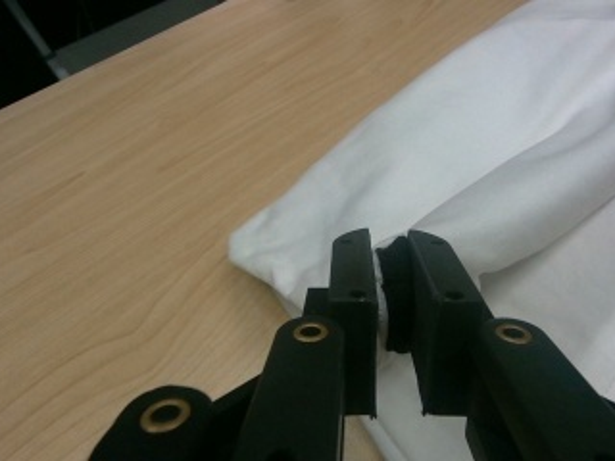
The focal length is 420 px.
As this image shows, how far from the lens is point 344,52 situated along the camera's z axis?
14.13 inches

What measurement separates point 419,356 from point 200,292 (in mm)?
149

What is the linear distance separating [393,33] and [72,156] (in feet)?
0.931

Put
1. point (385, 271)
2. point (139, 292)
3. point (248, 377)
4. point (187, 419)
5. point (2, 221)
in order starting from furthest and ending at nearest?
point (2, 221), point (139, 292), point (248, 377), point (385, 271), point (187, 419)

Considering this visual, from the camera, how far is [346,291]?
0.080 meters

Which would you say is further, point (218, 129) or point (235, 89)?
point (235, 89)

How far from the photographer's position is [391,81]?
308 mm

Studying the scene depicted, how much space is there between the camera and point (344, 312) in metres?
0.076

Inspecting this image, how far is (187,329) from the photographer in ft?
0.649

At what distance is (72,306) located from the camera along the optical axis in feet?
0.743

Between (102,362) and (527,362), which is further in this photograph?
(102,362)

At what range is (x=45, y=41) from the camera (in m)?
1.535

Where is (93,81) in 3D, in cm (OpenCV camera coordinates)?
(-21.3, -15.0, 43.8)

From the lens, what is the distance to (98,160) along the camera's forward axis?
1.063ft

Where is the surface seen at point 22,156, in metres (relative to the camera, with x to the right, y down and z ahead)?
(-0.228, -0.060, 0.357)

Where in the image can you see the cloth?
(554, 164)

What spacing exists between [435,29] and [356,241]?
1.045 ft

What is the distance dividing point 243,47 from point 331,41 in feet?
0.301
